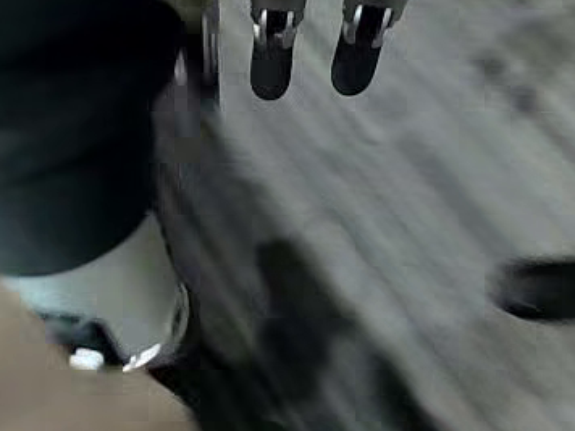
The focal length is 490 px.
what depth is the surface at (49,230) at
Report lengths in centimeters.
Depth: 11.6 cm.
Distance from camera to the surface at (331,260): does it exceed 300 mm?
Yes
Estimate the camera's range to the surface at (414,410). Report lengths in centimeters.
Roughly 55.9 cm.
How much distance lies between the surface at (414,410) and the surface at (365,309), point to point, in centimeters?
Around 11.9 cm, point to point.
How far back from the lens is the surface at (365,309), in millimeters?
I'd say 584 mm.
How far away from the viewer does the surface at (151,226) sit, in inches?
Its depth is about 5.9 in.
